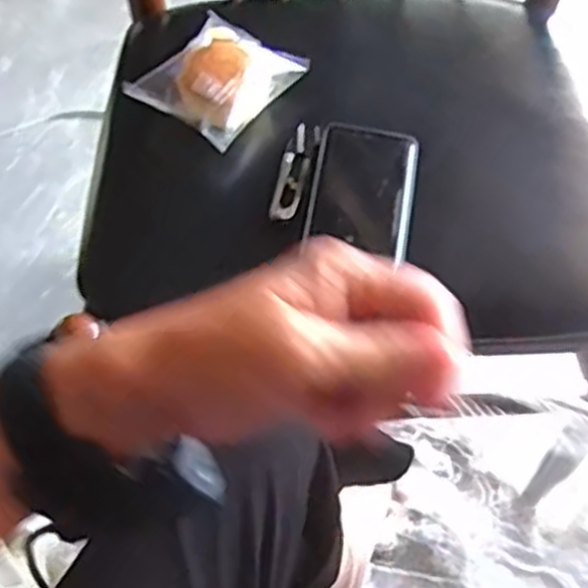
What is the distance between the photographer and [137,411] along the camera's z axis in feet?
0.92

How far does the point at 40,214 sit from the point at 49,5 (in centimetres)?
43.4

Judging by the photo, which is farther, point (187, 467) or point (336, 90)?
point (336, 90)

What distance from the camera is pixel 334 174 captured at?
0.60 m

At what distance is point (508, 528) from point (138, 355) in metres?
0.71

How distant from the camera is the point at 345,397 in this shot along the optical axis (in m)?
0.27

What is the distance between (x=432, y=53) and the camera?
715mm

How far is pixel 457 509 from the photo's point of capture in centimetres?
88.8

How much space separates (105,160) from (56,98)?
0.73m

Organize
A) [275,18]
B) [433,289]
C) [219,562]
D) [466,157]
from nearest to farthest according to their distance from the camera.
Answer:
[433,289], [219,562], [466,157], [275,18]

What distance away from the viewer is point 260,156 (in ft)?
2.21

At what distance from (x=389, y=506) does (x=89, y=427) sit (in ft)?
2.17

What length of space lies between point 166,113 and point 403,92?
20.1cm

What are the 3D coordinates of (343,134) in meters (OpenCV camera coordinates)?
(0.039, -0.125, 0.630)

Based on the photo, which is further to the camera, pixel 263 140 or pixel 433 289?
pixel 263 140

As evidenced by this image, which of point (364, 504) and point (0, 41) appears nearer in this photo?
point (364, 504)

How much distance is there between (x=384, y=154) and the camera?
0.62 meters

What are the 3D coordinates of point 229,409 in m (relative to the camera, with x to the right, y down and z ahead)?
(-0.024, 0.043, 0.292)

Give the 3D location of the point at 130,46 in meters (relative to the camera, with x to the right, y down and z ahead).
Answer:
(-0.149, -0.226, 0.745)

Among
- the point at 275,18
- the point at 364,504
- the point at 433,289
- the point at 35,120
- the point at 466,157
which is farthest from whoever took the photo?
the point at 35,120

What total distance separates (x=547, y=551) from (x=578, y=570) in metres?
0.04

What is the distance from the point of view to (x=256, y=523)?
461 mm

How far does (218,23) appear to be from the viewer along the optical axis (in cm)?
67.0
